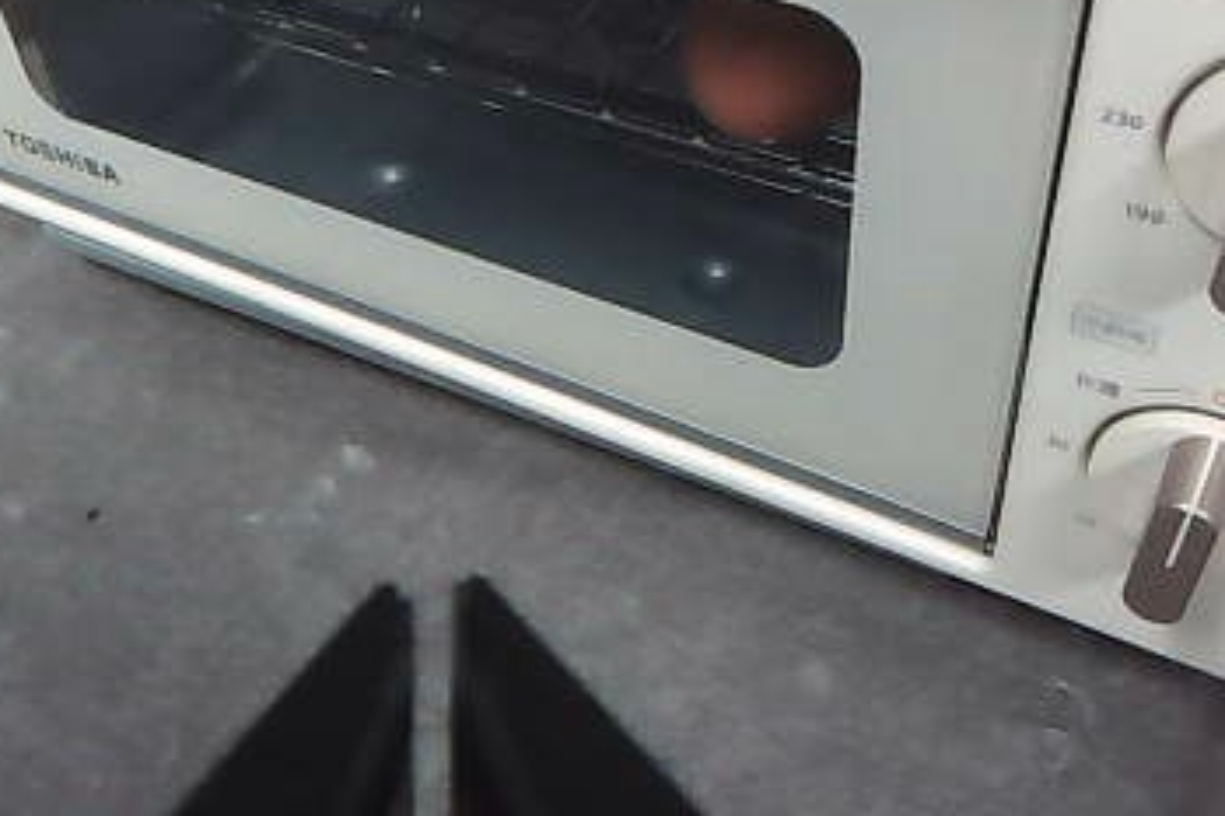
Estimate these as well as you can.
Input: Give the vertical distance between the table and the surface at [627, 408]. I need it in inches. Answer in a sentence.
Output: Its height is 1.4 in.
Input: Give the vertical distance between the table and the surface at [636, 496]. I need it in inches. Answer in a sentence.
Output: Its height is 0.0 in.
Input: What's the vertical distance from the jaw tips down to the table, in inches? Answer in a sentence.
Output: The tips are 8.1 in up.
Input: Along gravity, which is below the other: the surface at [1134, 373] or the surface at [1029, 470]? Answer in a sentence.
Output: The surface at [1029, 470] is lower.
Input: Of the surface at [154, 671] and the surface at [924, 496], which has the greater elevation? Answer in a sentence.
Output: It's the surface at [924, 496].
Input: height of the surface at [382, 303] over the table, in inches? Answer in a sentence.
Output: It's 1.7 in up.
